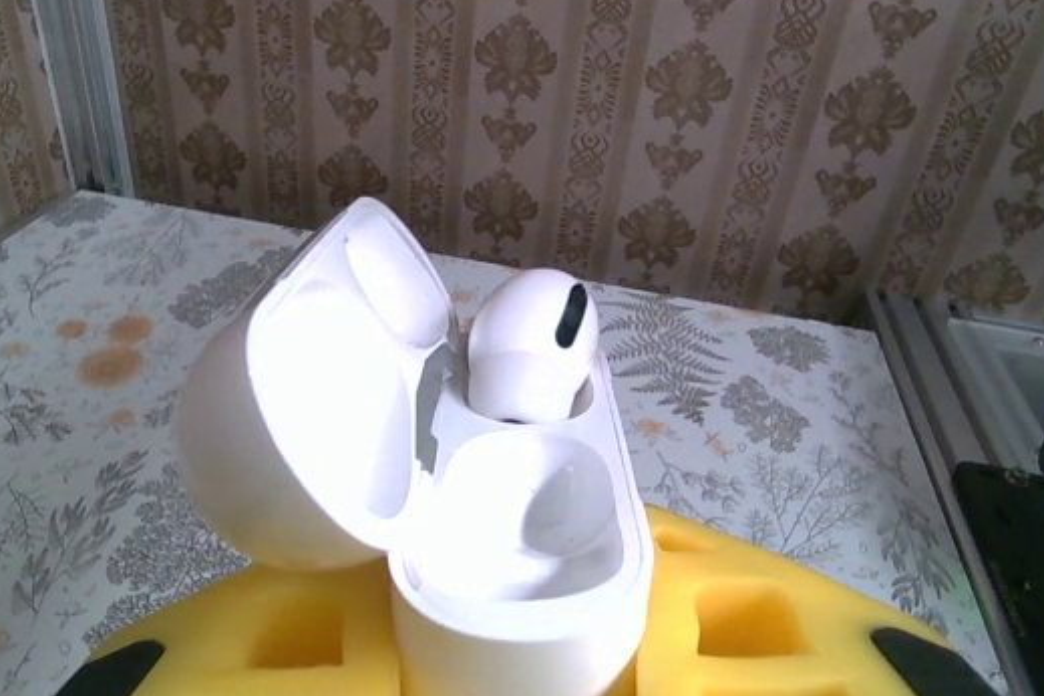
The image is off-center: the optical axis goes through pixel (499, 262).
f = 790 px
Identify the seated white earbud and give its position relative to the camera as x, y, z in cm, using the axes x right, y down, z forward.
(0.4, 0.8, 8.6)

